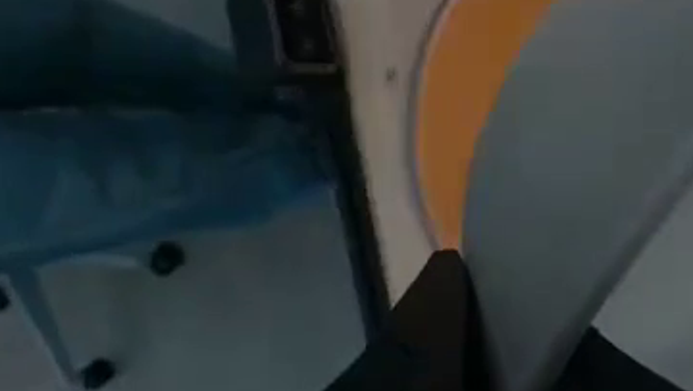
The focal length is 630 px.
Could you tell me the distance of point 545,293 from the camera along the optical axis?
0.07 meters

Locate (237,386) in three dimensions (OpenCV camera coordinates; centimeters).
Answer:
(-22.9, 40.6, 137.7)

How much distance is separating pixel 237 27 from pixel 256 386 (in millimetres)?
1174

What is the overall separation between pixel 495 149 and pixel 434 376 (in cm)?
4.8

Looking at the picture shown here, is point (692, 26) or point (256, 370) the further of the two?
point (256, 370)

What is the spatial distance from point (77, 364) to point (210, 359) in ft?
1.37

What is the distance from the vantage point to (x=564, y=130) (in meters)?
0.08

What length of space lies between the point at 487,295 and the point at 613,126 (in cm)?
2.7

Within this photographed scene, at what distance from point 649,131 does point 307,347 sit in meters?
1.25

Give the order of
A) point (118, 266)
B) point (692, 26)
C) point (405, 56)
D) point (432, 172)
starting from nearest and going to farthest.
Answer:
point (692, 26) < point (432, 172) < point (405, 56) < point (118, 266)

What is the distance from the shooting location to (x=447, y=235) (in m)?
0.20

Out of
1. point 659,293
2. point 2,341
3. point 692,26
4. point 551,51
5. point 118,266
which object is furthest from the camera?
point 2,341

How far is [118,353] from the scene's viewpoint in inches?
60.56

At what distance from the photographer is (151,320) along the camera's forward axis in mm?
1469

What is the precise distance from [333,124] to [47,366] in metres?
1.59

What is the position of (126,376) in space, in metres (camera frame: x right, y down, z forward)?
(-0.516, 0.426, 1.539)

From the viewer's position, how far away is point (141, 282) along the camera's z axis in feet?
4.80

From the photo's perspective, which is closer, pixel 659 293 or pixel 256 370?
pixel 659 293

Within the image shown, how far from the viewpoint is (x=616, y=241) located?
6.3 cm

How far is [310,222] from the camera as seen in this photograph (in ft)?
4.00

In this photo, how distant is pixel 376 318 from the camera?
32.9 centimetres

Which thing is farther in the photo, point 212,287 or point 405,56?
point 212,287

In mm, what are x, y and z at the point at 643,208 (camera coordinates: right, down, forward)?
(30, 1, 61)
